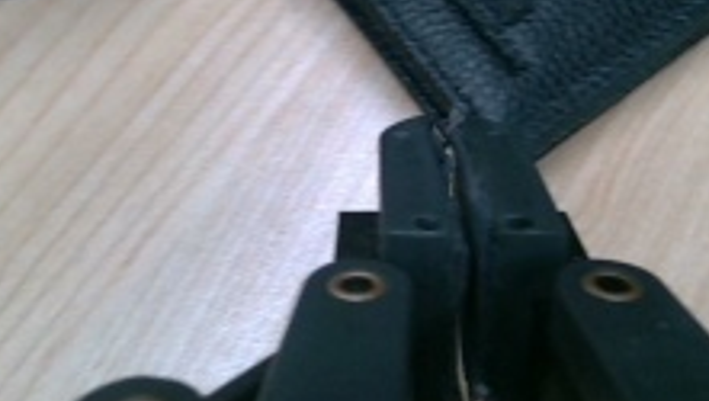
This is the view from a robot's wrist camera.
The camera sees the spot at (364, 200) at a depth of 14.2 cm.
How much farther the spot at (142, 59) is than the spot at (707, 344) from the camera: 9.0 cm.
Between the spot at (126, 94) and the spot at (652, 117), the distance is 11.2 cm.
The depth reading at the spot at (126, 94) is 15.0 cm.
